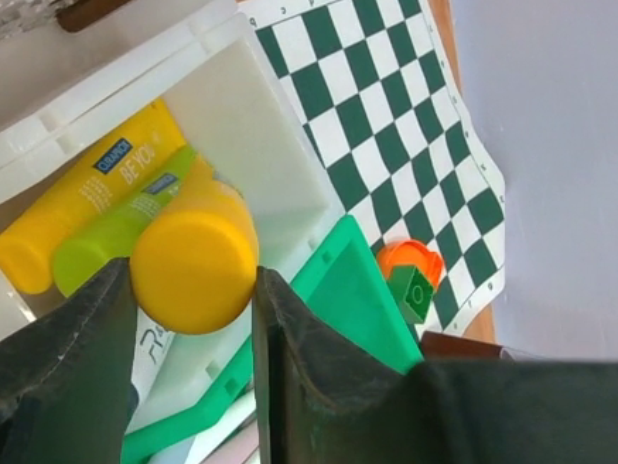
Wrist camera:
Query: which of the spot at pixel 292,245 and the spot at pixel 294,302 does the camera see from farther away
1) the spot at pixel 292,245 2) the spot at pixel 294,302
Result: 1
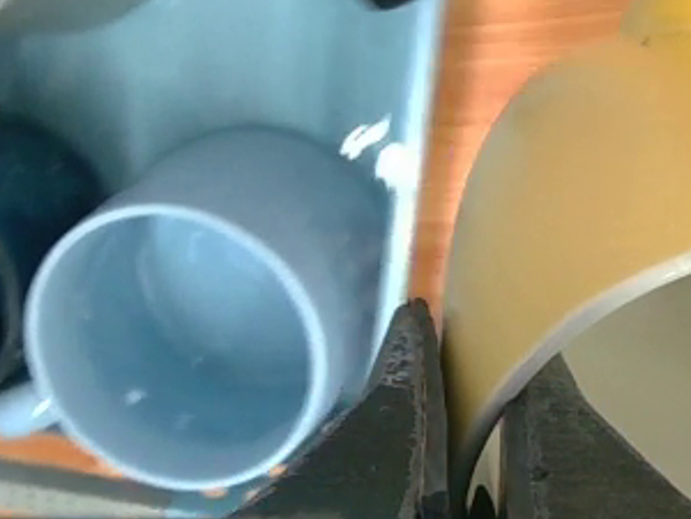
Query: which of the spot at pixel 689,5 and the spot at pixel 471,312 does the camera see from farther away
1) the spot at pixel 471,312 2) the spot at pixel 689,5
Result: 2
